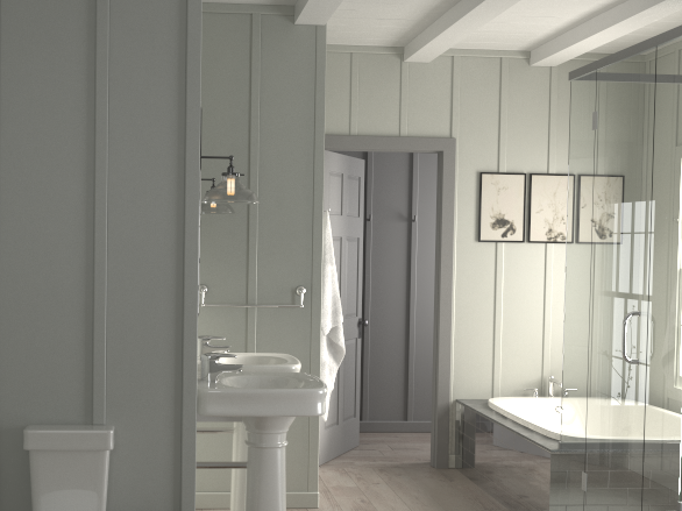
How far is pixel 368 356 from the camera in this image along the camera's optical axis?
815cm

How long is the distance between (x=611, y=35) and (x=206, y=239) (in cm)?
256

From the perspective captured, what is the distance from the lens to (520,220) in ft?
22.9

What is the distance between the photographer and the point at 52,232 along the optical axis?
3777 mm

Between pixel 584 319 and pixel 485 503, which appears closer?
pixel 584 319

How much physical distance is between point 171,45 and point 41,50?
48 cm

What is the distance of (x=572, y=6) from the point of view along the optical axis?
225 inches

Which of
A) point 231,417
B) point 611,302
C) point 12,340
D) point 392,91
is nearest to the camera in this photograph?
point 12,340

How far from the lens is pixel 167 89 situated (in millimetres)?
3844

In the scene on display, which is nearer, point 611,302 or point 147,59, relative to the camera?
point 147,59

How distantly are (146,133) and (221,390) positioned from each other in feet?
3.45

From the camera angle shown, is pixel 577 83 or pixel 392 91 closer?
pixel 577 83

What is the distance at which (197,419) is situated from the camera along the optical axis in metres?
4.26

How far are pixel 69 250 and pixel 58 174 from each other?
289 millimetres

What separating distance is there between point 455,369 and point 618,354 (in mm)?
2335

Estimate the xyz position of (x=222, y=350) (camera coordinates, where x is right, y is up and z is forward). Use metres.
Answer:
(-0.59, -0.48, 5.11)

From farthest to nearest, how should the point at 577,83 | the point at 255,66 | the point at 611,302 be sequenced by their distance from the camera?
the point at 255,66
the point at 577,83
the point at 611,302

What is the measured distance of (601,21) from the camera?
19.4ft

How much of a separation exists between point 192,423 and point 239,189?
91 cm

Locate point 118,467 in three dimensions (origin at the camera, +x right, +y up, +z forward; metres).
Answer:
(-0.85, -0.80, 3.83)

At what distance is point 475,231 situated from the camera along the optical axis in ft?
22.8

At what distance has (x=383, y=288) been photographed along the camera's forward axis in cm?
818

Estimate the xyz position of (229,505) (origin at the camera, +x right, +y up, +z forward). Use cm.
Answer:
(-62, -139, 565)
